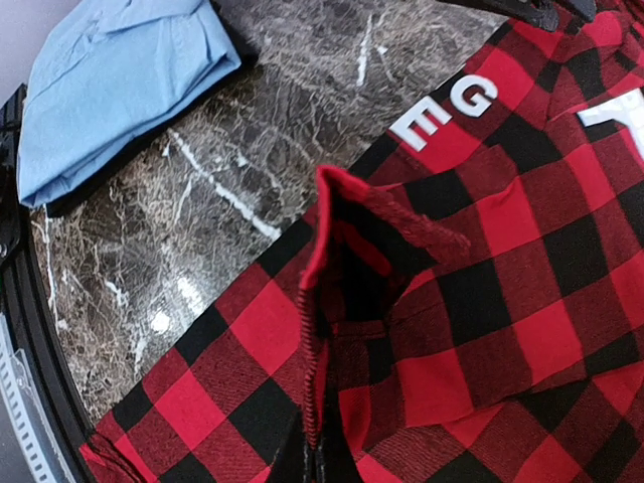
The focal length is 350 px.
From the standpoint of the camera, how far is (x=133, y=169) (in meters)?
0.255

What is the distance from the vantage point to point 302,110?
23.4 cm

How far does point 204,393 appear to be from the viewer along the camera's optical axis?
0.626ft

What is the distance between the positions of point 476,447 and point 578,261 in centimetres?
12.1

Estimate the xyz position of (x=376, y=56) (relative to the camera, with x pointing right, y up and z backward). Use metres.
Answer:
(0.049, 0.142, -0.235)

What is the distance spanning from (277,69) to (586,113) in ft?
0.768

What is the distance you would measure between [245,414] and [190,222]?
131 millimetres

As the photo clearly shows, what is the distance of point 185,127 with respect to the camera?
0.831ft

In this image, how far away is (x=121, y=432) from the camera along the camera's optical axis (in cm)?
19.2

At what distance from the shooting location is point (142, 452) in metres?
0.185

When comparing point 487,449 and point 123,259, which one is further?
point 123,259

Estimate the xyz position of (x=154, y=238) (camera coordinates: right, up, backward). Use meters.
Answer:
(-0.115, 0.002, -0.233)

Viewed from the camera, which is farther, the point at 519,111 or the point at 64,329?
the point at 64,329

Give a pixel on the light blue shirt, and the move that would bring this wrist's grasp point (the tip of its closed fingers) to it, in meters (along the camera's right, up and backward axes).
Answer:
[112,82], offset (-0.168, 0.185, -0.139)

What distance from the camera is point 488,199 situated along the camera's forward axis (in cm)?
17.9

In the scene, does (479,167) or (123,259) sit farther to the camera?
(123,259)

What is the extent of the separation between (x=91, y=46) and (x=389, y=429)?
1.303ft

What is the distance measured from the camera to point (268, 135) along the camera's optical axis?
0.769 ft
